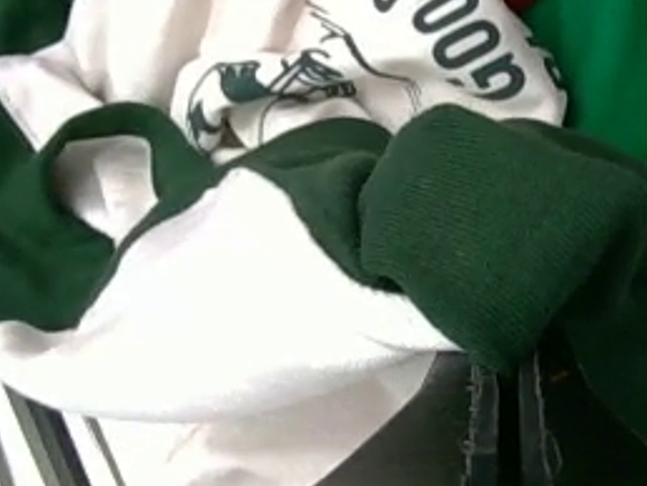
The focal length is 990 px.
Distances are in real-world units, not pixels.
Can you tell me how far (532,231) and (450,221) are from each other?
0.034ft

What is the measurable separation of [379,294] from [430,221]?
0.016m

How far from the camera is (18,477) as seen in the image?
1.449 feet

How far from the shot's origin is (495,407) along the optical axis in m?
0.104

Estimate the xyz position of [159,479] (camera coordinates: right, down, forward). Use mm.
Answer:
(-62, 92, 407)

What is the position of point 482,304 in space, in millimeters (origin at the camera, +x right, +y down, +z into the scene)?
(19, 7, 117)

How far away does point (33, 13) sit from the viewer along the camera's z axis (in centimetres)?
47.1

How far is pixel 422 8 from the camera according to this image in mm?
317

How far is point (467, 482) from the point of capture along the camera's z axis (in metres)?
0.083

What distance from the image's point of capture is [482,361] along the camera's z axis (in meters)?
0.115

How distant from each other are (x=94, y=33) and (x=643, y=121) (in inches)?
9.36

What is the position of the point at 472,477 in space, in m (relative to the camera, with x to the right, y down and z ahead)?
(0.013, 0.020, 0.085)

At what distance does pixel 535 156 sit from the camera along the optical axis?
12.6 cm

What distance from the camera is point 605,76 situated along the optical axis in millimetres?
320

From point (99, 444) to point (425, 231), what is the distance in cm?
33.9

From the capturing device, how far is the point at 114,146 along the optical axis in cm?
42.7
